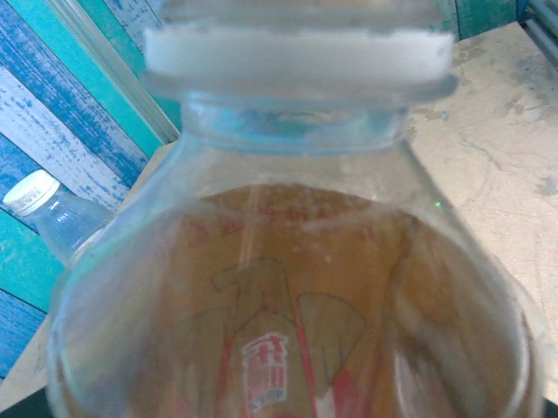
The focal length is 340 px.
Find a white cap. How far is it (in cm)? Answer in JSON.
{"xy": [39, 186], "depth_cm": 27.4}
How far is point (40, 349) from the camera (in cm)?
45.8
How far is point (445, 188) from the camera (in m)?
0.337
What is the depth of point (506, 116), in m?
0.367
